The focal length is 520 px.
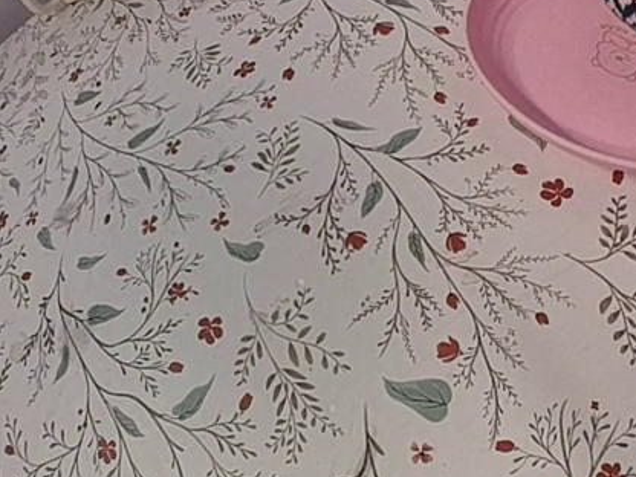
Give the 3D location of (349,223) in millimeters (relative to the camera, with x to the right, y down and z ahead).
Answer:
(17, -8, 283)

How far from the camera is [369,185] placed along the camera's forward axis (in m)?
0.29

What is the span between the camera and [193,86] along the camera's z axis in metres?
0.38

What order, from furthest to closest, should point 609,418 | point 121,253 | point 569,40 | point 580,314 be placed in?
point 121,253 > point 569,40 > point 580,314 > point 609,418

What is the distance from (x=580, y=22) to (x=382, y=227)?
191 millimetres

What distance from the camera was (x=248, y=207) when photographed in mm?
310

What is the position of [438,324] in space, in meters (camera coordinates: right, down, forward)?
(0.057, 0.041, 0.242)

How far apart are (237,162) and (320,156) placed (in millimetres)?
57

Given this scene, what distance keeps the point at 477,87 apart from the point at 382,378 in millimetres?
180

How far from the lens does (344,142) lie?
0.31 m

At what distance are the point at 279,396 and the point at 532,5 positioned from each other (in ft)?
0.95

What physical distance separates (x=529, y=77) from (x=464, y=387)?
0.602 feet

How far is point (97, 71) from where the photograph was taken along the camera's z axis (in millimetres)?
447

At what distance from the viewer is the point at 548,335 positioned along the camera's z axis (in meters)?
0.22

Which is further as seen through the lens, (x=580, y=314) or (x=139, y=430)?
(x=139, y=430)

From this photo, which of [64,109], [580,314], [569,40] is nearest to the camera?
[580,314]

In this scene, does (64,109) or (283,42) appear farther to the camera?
(64,109)

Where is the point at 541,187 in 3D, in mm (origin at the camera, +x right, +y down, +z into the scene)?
(117, -28, 256)

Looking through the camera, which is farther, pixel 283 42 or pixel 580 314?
pixel 283 42

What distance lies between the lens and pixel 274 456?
23.8 cm

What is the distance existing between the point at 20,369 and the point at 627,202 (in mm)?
392

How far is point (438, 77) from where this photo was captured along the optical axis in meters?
0.31

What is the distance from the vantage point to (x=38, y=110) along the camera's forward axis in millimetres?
455
